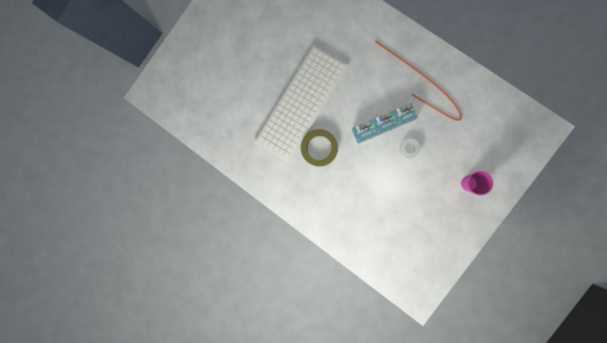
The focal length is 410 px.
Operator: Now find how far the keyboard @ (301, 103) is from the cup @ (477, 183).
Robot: 0.58 meters
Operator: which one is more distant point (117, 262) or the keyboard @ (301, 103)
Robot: point (117, 262)
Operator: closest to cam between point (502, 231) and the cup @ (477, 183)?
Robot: the cup @ (477, 183)
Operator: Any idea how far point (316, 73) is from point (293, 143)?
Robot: 0.23 meters
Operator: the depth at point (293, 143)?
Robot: 1.27 meters
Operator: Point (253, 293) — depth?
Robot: 2.05 meters
